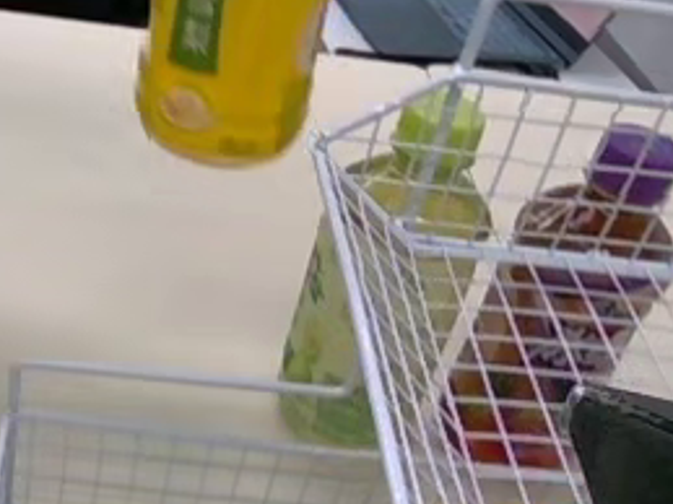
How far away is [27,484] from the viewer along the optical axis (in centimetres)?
36.1

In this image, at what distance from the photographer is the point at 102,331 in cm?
44.3

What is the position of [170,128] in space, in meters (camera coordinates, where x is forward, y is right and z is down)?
(0.329, -0.054, -0.040)

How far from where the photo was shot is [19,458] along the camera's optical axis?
14.56 inches

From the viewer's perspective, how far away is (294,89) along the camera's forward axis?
32.7cm

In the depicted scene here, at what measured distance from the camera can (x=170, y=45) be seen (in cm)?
31.1

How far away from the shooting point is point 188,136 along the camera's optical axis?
0.328 meters

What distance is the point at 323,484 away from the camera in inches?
16.10

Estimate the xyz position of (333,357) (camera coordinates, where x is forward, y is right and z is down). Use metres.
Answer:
(0.383, -0.002, 0.040)

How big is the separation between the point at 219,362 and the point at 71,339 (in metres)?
0.066

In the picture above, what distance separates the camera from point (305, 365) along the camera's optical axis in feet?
1.306

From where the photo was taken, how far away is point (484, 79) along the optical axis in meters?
0.259

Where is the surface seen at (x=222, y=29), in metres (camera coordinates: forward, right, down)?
(0.304, -0.034, -0.065)
